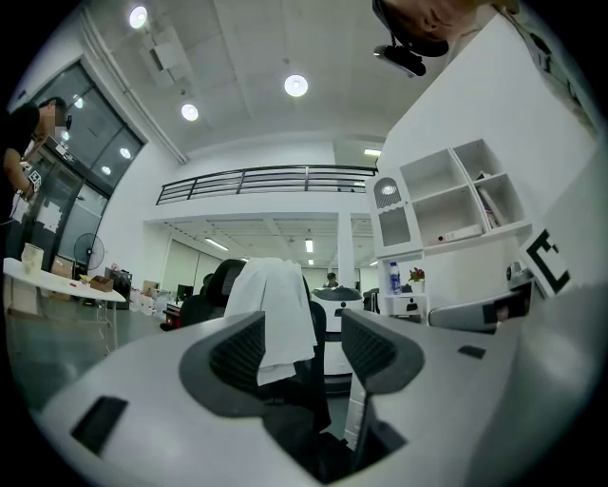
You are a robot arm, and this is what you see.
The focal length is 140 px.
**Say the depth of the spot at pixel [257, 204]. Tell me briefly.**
Depth: 8.9 feet.

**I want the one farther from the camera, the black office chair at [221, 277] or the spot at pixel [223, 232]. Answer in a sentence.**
I'd go with the spot at pixel [223, 232].

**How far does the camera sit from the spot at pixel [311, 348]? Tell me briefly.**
Depth: 1.2 feet.

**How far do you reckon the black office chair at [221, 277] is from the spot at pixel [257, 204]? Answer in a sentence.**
My estimate is 8.4 feet.

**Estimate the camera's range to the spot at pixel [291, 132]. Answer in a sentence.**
I'd say 11.2 feet.

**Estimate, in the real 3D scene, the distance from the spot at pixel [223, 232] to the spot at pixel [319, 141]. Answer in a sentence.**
They're about 13.0 feet apart.

